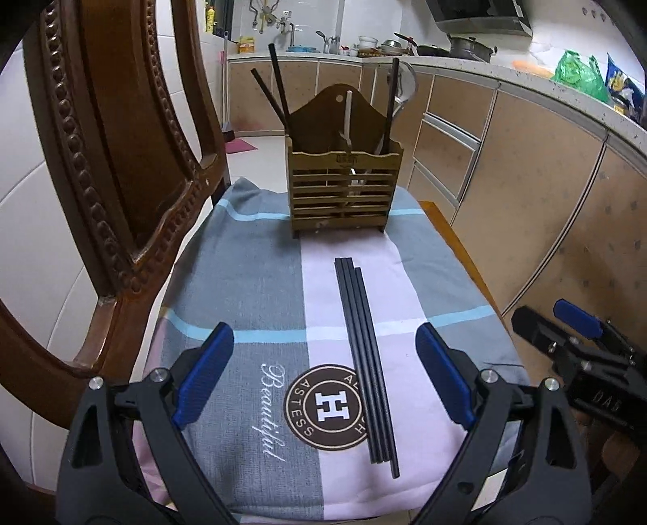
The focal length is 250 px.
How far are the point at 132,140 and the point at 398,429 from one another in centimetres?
34.0

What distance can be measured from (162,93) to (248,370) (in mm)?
302

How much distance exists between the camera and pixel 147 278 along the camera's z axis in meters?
0.174

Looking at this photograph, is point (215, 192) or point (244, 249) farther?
point (215, 192)

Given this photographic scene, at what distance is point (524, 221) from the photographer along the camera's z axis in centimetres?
50.5

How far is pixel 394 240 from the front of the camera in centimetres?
35.1

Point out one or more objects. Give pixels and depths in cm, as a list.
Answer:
- slatted wooden utensil holder (344, 194): 31.5 cm

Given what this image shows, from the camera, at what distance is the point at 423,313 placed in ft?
0.855

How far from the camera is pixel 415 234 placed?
36.0 cm

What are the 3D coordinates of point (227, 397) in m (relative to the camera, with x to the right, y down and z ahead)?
(-0.086, 0.125, 0.183)

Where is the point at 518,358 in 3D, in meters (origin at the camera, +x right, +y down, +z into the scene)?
(0.222, 0.116, 0.202)

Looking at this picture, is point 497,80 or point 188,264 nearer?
point 188,264

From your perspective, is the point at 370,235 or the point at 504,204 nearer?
the point at 370,235

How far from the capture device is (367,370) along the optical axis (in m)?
0.211

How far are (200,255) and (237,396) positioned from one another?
193mm

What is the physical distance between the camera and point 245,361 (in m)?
0.213

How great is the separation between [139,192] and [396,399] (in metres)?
0.293

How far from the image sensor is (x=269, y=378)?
203 millimetres
